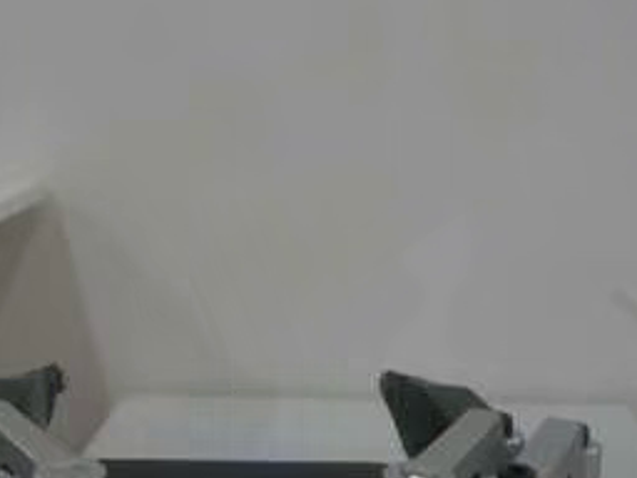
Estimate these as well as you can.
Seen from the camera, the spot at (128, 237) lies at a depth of 29.6 inches.
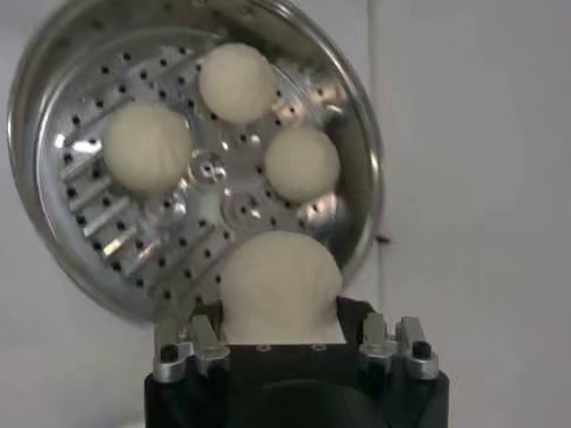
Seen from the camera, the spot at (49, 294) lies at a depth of 15.9 inches.
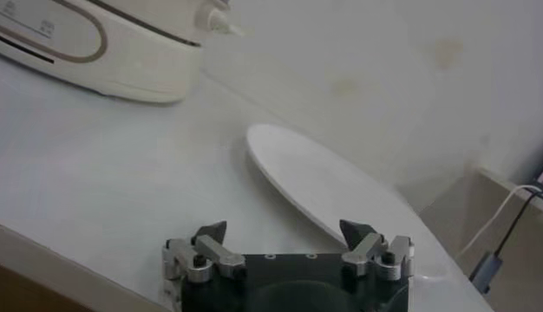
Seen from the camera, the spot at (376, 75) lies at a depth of 26.8 inches.
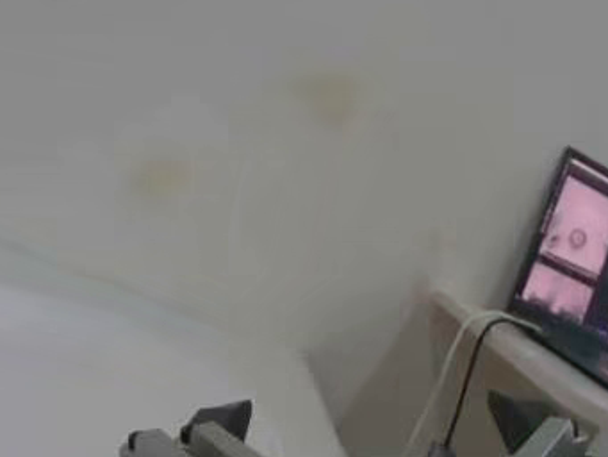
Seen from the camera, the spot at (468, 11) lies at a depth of 30.6 inches.
